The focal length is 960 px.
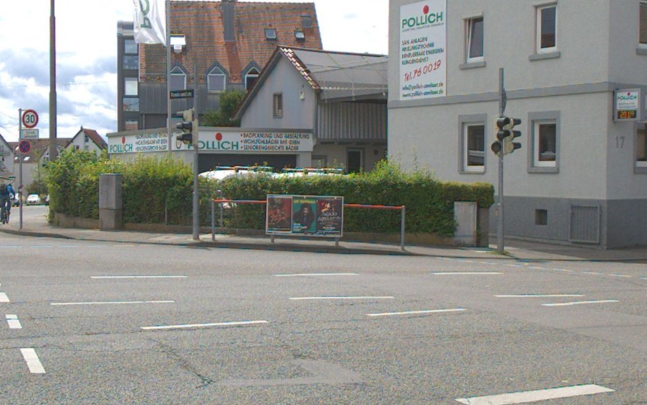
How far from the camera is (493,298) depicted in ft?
42.3

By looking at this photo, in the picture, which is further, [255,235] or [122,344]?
[255,235]

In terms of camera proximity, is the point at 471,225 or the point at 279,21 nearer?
the point at 471,225

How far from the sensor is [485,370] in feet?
27.3

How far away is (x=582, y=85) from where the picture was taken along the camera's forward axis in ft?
89.0

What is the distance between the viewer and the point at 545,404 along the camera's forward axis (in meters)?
7.50

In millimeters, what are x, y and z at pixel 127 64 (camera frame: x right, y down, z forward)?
(-13288, -8921, 64562)

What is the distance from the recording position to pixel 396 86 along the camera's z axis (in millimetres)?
33480

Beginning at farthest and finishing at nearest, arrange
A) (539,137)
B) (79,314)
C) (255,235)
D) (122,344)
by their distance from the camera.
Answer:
(539,137)
(255,235)
(79,314)
(122,344)

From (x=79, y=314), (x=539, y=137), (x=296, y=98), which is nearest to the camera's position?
(x=79, y=314)

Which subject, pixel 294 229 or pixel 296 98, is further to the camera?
pixel 296 98

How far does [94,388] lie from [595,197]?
72.2 ft

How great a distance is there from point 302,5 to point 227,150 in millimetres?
33847

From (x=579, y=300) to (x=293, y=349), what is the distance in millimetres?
5828

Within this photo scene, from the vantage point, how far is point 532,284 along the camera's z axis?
604 inches

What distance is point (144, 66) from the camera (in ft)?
200

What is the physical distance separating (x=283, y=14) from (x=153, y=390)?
6105 cm

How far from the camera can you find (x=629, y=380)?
8.36 meters

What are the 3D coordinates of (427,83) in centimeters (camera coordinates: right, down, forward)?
(340, -375, 3218)

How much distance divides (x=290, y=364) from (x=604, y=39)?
2075 cm

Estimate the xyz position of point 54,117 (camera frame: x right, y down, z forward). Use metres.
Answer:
(-10.27, -3.08, 36.10)

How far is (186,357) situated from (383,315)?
11.2ft

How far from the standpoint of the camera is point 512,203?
2925 centimetres
